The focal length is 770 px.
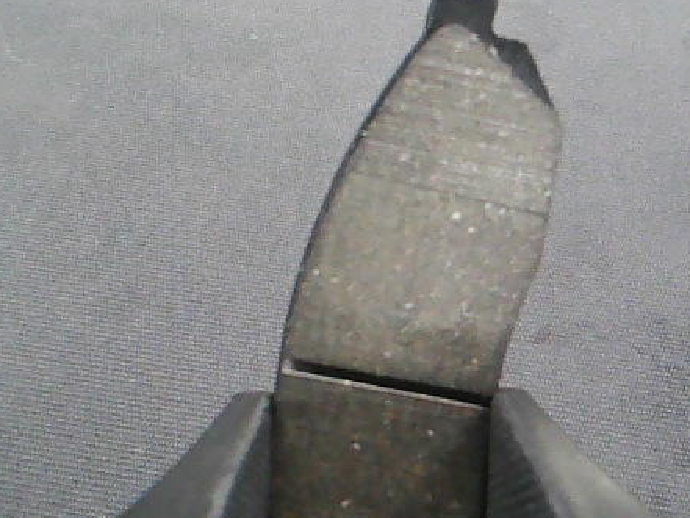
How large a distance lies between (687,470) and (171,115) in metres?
0.315

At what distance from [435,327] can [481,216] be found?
1.8 centimetres

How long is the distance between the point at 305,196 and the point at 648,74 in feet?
0.734

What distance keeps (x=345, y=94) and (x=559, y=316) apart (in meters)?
0.183

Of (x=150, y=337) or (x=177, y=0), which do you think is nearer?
(x=150, y=337)

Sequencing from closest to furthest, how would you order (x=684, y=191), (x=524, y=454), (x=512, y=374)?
(x=524, y=454)
(x=512, y=374)
(x=684, y=191)

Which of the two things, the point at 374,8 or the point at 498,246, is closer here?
the point at 498,246

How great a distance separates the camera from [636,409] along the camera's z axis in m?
0.326

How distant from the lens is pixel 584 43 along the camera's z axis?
0.475 meters

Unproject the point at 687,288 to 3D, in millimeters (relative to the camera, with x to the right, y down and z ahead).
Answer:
(162, 14, 361)

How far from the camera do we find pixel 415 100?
0.117m

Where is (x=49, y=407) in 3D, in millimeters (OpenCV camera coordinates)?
(-123, 62, 332)

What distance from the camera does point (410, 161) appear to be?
116 mm

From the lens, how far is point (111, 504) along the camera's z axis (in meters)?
0.307

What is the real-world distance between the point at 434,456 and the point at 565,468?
0.031 meters

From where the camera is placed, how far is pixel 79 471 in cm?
31.5

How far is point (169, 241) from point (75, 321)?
57mm

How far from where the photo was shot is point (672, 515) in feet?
0.981

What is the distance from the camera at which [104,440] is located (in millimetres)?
322

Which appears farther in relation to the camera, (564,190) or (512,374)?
(564,190)

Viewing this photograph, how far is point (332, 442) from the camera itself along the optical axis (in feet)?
0.391

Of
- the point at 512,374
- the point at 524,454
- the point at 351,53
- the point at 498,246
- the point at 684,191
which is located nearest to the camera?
the point at 524,454

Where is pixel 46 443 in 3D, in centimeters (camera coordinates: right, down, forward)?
(-12.1, 7.5, 32.2)
